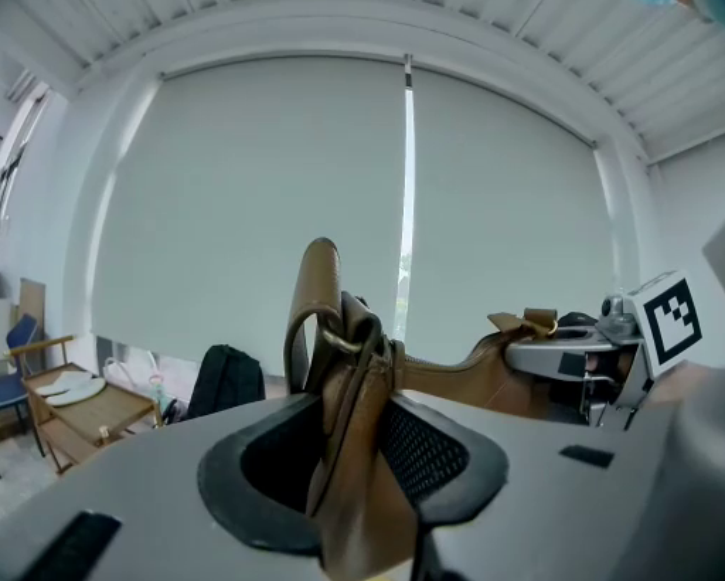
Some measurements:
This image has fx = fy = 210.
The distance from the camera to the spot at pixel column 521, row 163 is 98.8 cm.
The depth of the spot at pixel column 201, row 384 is 69.1 cm.
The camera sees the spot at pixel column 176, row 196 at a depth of 77.5 cm.
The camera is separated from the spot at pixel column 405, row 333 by 88.4 cm.
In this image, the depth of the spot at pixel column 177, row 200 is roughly 77.6 cm.
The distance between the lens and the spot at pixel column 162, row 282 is 76.4 cm.
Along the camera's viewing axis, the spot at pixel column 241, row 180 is 81.7 cm out.
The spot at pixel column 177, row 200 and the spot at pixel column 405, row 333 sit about 124.4 cm from each other.
